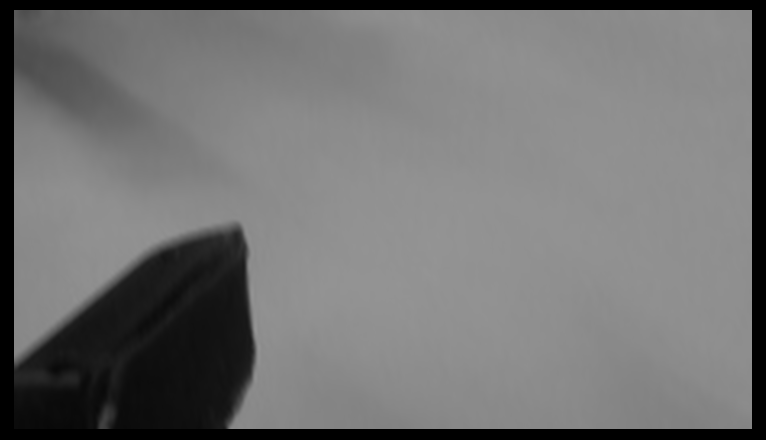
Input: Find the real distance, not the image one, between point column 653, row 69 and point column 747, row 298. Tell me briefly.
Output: Close to 0.126 m.
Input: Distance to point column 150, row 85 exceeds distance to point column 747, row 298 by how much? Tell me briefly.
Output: 0.110 m, approximately.
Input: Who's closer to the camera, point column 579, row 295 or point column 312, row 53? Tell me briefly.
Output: Closer: point column 579, row 295
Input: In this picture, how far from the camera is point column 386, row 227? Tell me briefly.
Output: The camera is 0.228 m from point column 386, row 227.
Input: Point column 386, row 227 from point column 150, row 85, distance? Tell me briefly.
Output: The distance is about 0.135 m.
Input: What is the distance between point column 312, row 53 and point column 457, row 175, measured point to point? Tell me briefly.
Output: About 0.106 m, straight-line.
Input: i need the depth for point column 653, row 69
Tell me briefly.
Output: I'd estimate 0.284 m.
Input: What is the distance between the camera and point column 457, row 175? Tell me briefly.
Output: Approximately 0.244 m.
